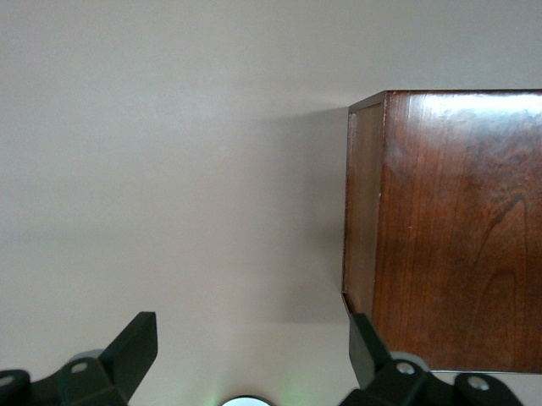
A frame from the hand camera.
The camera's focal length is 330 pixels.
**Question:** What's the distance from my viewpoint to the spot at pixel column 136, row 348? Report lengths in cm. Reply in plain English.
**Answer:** The estimated depth of the spot at pixel column 136, row 348 from the camera is 12.8 cm.

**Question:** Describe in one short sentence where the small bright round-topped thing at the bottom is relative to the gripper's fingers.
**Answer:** It is between the two gripper fingers.

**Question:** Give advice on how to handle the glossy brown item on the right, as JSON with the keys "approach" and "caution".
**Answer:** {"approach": "Move in slowly and touch it gently, keeping the fingers clear of its edges until they are lined up.", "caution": "Avoid scraping or knocking the shiny, polished surface."}

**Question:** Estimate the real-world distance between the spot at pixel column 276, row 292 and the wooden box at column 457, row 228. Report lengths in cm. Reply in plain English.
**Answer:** A string stretched from the spot at pixel column 276, row 292 to the wooden box at column 457, row 228 would measure 35.9 cm.

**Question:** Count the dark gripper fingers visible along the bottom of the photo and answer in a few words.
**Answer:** Two gripper fingers.

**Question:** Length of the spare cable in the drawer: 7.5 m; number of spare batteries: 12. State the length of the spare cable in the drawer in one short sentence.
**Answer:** The spare cable in the drawer is 7.5 m long.

